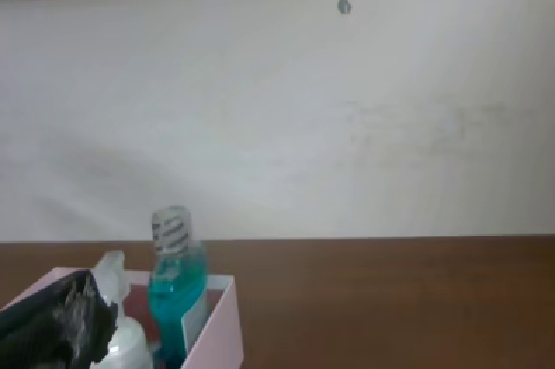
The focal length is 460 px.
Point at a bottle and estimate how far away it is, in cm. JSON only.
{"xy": [177, 296], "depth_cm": 36.2}
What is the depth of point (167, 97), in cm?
65.0
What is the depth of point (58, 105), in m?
0.667
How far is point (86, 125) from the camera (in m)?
0.671
